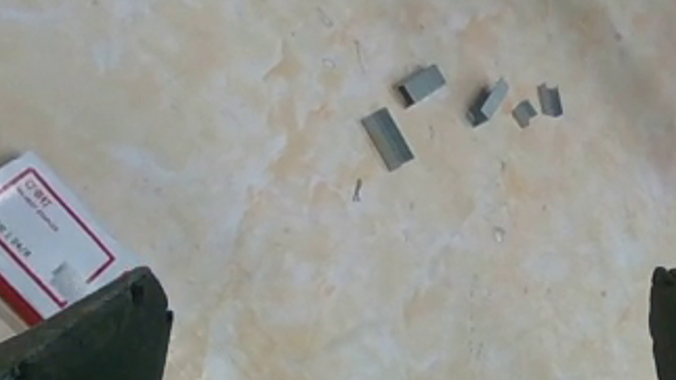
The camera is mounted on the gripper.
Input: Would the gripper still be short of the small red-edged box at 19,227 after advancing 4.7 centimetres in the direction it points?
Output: yes
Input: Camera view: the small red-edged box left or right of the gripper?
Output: Left, no doubt.
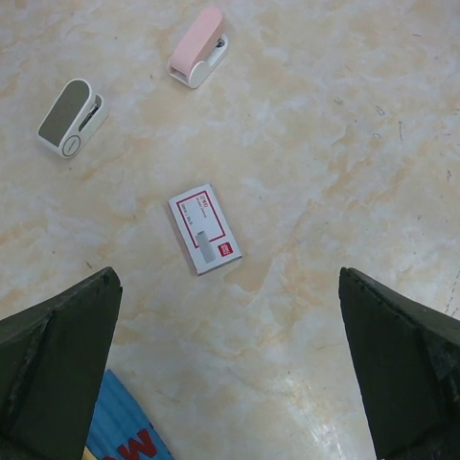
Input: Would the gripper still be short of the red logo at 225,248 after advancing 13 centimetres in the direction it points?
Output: no
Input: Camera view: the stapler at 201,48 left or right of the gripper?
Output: Left, no doubt.
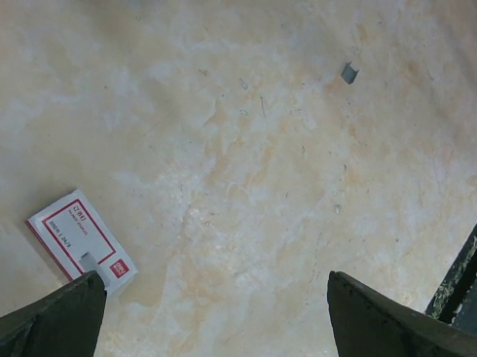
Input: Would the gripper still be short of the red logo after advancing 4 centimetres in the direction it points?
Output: yes
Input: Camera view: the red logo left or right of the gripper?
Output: Left, no doubt.
